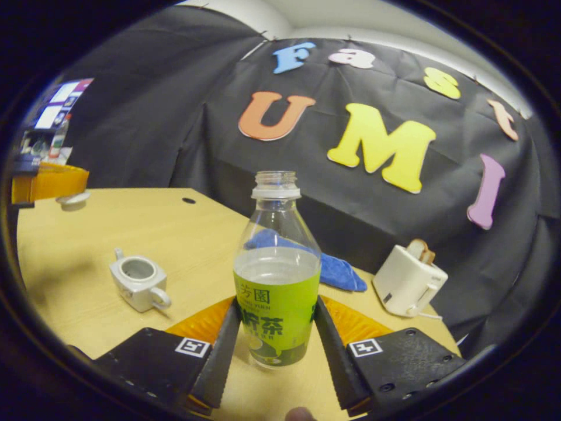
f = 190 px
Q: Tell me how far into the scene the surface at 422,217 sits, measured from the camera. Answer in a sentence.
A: The depth is 0.502 meters.
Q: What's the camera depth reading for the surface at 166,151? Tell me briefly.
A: Depth: 0.837 meters.
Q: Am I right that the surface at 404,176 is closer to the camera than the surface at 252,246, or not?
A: no
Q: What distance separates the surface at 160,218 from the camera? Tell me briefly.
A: Around 0.480 meters.
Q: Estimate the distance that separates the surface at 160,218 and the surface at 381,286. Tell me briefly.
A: Looks like 0.703 meters.
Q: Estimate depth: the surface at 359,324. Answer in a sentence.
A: It's roughly 0.083 meters from the lens.
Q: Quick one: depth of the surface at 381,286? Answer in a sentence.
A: That's 0.456 meters.
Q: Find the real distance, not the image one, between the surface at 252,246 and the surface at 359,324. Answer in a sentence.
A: The distance is about 0.086 meters.
